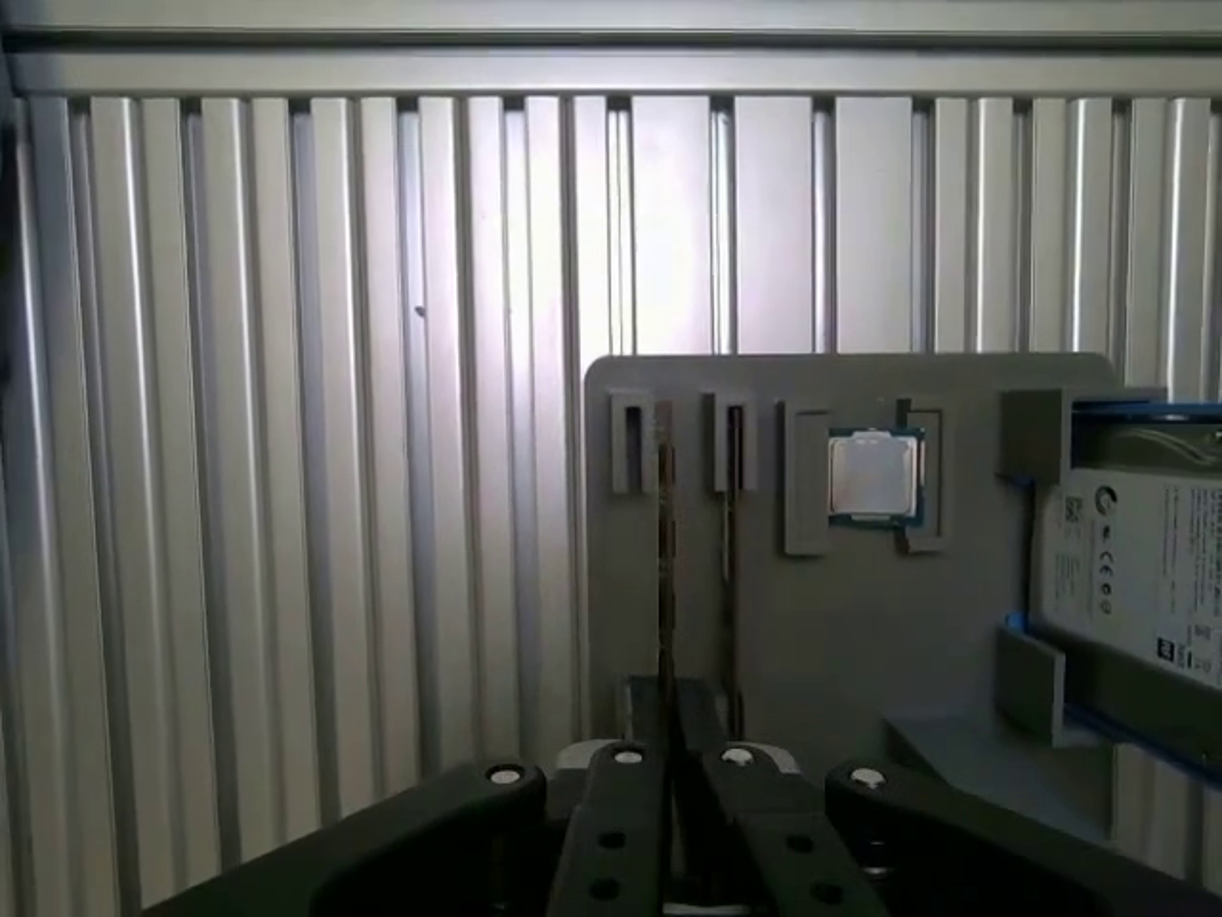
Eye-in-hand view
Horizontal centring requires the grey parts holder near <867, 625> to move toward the left.
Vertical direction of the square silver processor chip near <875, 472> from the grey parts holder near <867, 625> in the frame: up
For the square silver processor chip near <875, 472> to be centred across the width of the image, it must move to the left.
